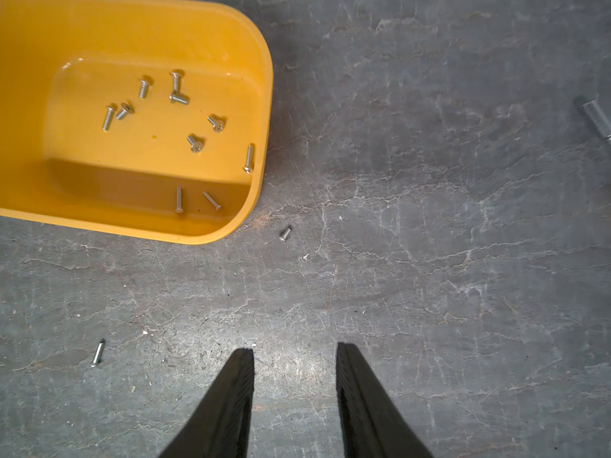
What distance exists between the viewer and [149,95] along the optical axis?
0.798 ft

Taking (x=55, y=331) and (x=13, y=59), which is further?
(x=55, y=331)

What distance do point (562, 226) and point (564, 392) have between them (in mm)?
141

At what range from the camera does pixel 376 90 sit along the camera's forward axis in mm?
243

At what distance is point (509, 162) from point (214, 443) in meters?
0.296

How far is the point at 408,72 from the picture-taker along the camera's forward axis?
0.795ft

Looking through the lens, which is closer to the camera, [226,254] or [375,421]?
[375,421]

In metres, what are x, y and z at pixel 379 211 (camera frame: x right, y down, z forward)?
(0.069, -0.016, 0.246)

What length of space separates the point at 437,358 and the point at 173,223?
277 millimetres

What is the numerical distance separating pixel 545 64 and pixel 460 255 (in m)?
0.180

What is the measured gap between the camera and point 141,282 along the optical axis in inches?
9.93

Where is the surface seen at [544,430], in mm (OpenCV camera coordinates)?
(217, 171, 248)

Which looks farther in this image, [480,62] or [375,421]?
[480,62]

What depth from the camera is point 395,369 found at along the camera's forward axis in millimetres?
250

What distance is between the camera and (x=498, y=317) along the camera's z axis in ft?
0.810

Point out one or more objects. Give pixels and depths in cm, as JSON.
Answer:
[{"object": "short screw", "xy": [284, 233], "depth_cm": 24.8}]

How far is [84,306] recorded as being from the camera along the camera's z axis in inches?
10.00

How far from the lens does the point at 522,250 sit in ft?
0.804
